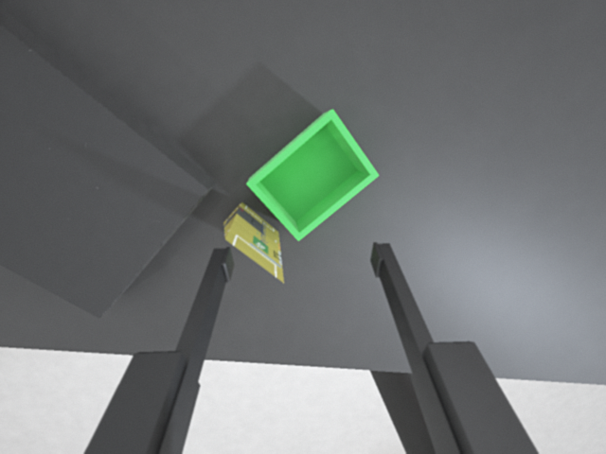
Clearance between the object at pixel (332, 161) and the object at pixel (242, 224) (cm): 1.7
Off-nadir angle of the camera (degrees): 19
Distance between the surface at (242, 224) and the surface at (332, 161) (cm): 12.1
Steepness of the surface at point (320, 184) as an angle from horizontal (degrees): 0
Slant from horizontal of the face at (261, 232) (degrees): 90
